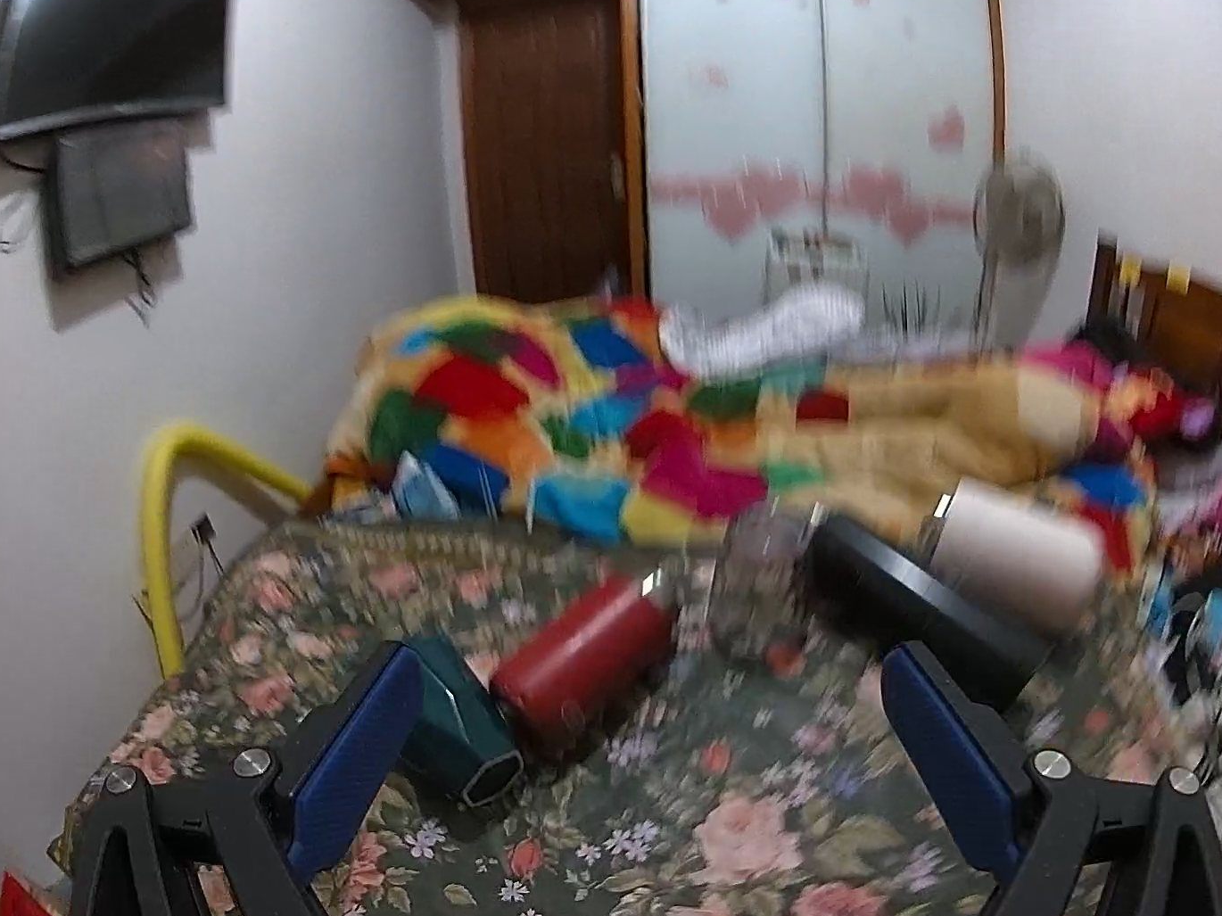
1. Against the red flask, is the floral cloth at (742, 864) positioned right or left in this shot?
right
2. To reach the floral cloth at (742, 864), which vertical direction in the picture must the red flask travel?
down
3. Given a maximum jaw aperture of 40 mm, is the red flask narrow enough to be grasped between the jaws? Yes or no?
no
